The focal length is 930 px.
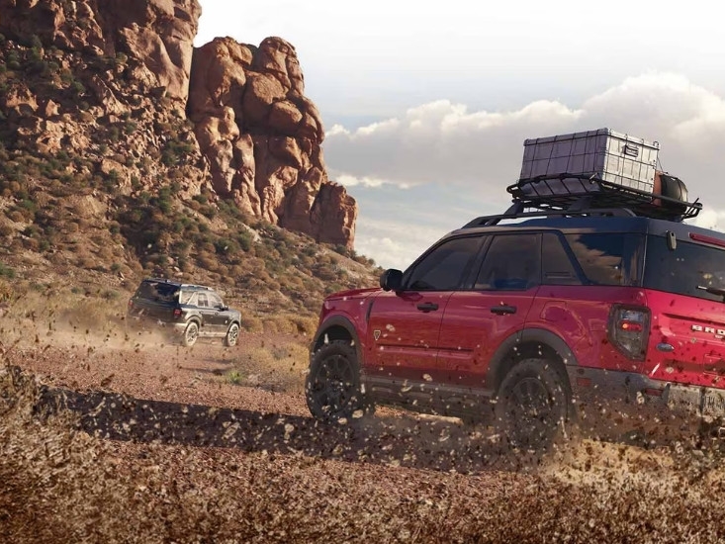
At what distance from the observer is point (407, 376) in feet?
26.3

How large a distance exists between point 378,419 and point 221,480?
3.82m

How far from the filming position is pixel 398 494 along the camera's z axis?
18.7 ft

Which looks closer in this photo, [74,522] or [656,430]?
[74,522]

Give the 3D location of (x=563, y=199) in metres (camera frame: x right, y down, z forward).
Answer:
(1.88, -0.68, 8.66)

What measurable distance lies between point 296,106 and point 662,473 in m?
74.7

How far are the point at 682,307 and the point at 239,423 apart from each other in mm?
4052

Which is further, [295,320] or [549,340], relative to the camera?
[295,320]

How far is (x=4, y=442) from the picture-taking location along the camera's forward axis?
4.75m

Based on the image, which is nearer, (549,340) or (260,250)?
(549,340)

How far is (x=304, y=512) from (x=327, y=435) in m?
3.41

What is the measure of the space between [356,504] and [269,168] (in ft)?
229

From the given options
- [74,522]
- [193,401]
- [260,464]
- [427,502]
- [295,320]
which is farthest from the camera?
[295,320]

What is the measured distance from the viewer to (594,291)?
6559 mm

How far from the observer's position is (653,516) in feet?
16.4

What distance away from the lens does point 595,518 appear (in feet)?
15.9

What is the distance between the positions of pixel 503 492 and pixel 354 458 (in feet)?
6.79

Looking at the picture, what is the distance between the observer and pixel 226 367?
17570mm

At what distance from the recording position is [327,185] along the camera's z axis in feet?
257

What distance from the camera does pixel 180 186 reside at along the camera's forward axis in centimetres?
6055

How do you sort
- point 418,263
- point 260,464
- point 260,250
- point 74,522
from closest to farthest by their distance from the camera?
point 74,522, point 260,464, point 418,263, point 260,250

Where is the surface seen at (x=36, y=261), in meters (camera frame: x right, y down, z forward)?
(-15.05, -0.48, 43.03)

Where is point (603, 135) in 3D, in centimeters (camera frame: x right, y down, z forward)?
(226, -128, 866)
